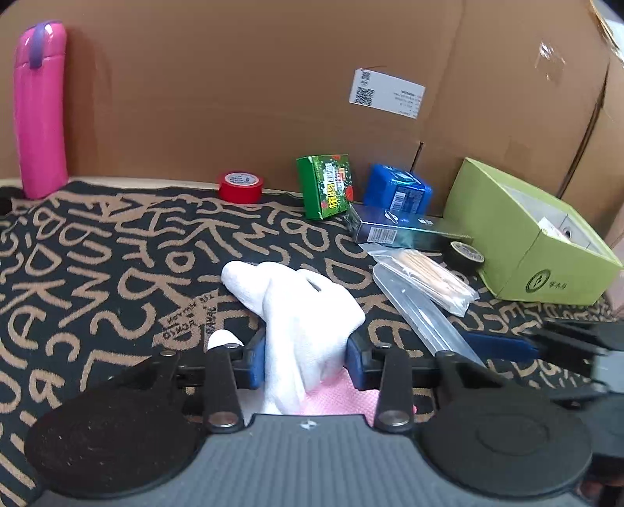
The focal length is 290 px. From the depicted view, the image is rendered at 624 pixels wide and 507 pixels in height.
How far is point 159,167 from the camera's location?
28.2 cm

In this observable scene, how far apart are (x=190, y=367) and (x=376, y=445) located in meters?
0.064

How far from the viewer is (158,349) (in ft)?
0.469

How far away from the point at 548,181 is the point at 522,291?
0.272m

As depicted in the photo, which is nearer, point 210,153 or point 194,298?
point 194,298

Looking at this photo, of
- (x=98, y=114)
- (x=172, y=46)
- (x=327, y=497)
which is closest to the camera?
(x=327, y=497)

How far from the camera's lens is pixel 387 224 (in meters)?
0.258

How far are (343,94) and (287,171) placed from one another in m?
0.104

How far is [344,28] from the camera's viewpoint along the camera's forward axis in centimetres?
20.7

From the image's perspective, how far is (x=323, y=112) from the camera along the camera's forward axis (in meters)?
0.267

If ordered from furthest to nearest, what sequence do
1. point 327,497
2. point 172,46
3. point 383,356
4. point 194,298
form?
1. point 172,46
2. point 194,298
3. point 383,356
4. point 327,497

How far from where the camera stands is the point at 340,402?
0.130 meters

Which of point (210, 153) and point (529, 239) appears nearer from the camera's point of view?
point (529, 239)

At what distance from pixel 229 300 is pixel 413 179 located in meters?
0.231

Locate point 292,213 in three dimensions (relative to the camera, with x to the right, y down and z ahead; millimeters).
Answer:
(-14, -50, 281)

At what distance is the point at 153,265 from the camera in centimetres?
18.8

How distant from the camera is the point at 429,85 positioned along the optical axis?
9.82 inches

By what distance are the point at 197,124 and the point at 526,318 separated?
0.396 meters

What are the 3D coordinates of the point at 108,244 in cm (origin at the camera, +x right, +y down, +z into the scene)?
(-15.8, -1.6, 19.1)

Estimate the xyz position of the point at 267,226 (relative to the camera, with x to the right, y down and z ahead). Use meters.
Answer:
(-0.035, -0.034, 0.256)

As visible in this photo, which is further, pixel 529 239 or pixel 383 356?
pixel 529 239

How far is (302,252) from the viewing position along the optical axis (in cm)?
23.7

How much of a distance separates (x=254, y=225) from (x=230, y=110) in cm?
12.4
